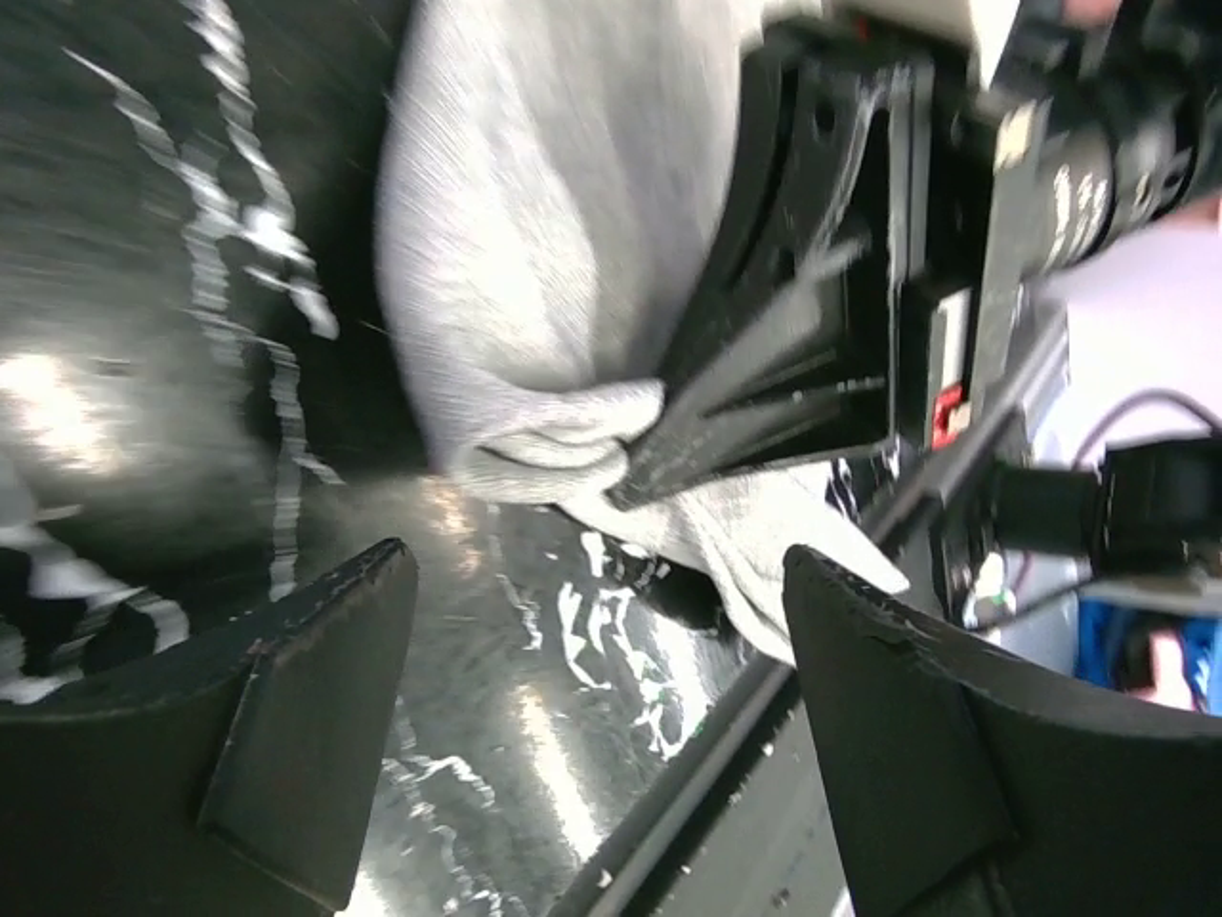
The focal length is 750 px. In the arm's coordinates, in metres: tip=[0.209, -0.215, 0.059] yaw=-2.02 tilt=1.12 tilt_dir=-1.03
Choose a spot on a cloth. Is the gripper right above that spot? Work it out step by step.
Cloth: pixel (558, 161)
Where the gripper would land: (448, 539)
Error right in the image ~ 0.029 m
Error up in the image ~ 0.101 m
Image right, in the arm's axes = (cos(yaw), sin(yaw)) = (cos(-2.02), sin(-2.02)) = (-0.434, -0.901)
Image up, in the arm's axes = (-sin(yaw), cos(yaw)) = (0.901, -0.434)
Move = error right * image right + error up * image up = 0.029 * (-0.434, -0.901) + 0.101 * (0.901, -0.434) = (0.078, -0.070) m
Goal = tip + move = (0.209, -0.215) + (0.078, -0.070) = (0.287, -0.285) m
Distance to move = sqrt(0.078**2 + (-0.070)**2) = 0.105 m
Lined up (within 0.02 m)? 0.105 >= 0.02, so no
